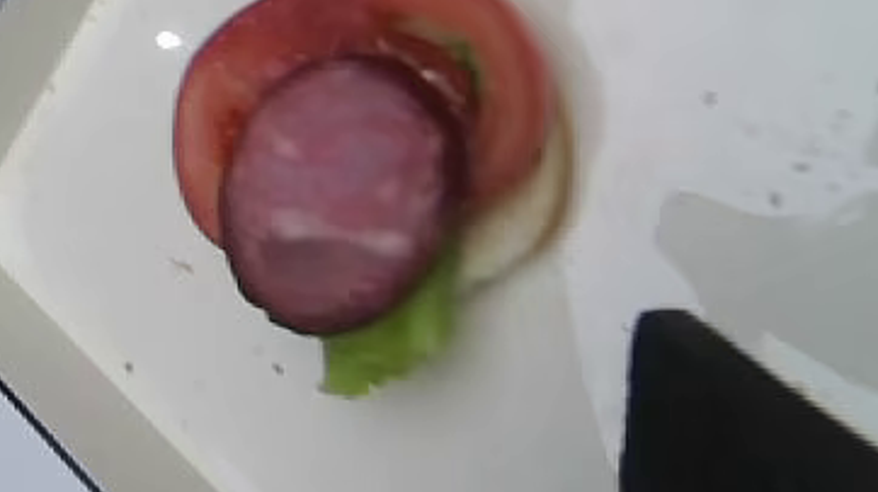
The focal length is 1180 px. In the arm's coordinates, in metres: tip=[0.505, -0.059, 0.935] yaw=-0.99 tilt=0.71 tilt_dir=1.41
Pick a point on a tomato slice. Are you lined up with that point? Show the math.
Tomato slice: pixel (445, 27)
Where the gripper would land if it went straight down: (674, 278)
Gap right in the picture ≈ -0.041 m
Gap up in the picture ≈ 0.053 m
Picture right, in the arm's axes = (cos(yaw), sin(yaw)) = (cos(-0.99), sin(-0.99)) = (0.549, -0.836)
Picture up, in the arm's axes = (-sin(yaw), cos(yaw)) = (0.836, 0.549)
Move = gap right · picture right + gap up · picture up = -0.041 · (0.549, -0.836) + 0.053 · (0.836, 0.549) = (0.022, 0.063) m
Goal = tip + move = (0.505, -0.059) + (0.022, 0.063) = (0.527, 0.004) m
Distance to move = √(0.022² + 0.063²) = 0.067 m
Lined up (within 0.02 m)? 0.067 ≥ 0.02, so no
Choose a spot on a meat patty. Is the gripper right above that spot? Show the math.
Meat patty: pixel (338, 195)
Where the gripper would land if it went straight down: (674, 278)
Gap right in the picture ≈ -0.056 m
Gap up in the picture ≈ 0.018 m
Picture right, in the arm's axes = (cos(yaw), sin(yaw)) = (cos(-0.99), sin(-0.99)) = (0.549, -0.836)
Picture up, in the arm's axes = (-sin(yaw), cos(yaw)) = (0.836, 0.549)
Move = gap right · picture right + gap up · picture up = -0.056 · (0.549, -0.836) + 0.018 · (0.836, 0.549) = (-0.016, 0.057) m
Goal = tip + move = (0.505, -0.059) + (-0.016, 0.057) = (0.489, -0.002) m
Distance to move = √((-0.016)² + 0.057²) = 0.059 m
Lined up (within 0.02 m)? 0.059 ≥ 0.02, so no
